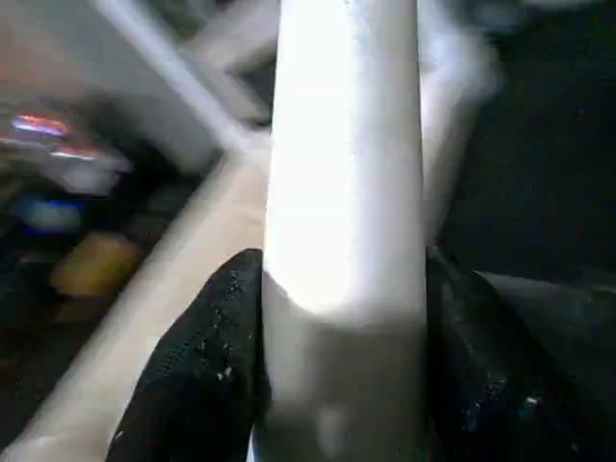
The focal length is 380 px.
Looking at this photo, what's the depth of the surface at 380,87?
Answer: About 3.4 inches.
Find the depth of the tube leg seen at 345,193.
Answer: About 3.2 inches from the camera.
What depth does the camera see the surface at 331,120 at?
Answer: 3.4 inches, roughly.
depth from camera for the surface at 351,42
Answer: About 3.5 inches.
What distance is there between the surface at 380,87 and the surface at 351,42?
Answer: Just about 0.5 inches.
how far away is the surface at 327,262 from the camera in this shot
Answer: Depth: 3.1 inches.
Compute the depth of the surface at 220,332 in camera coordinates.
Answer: Roughly 2.8 inches.
